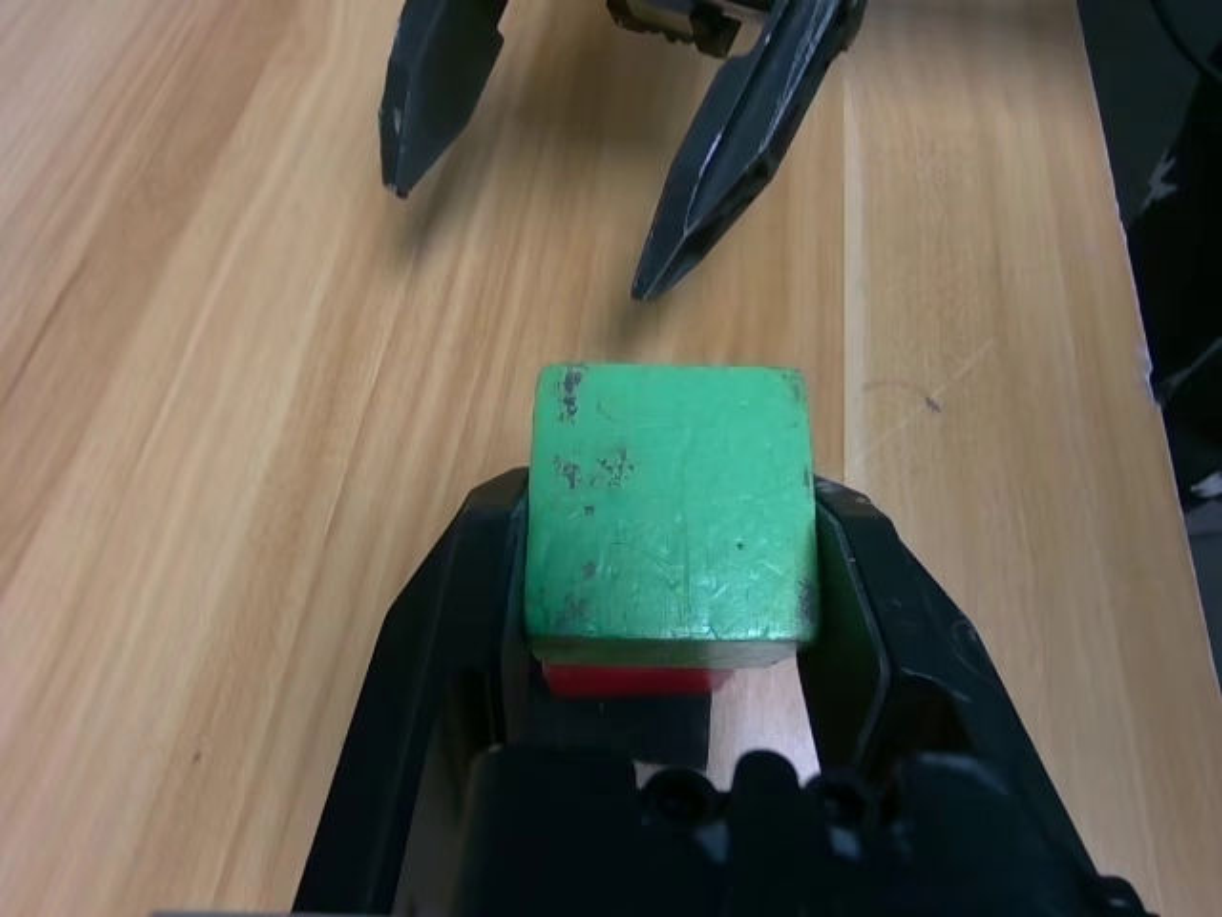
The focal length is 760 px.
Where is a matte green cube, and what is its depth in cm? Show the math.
Location: (669, 505)
Opposite edges: (527, 530), (816, 530)
Span in pixels = 816 - 527 = 289 px
Real span ≈ 3.8 cm
Depth = focal length × real span / span in pixels = 760 × 3.8 / 289 = 10.0 cm
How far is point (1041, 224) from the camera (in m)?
0.253
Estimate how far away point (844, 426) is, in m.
0.221
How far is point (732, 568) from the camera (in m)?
0.098
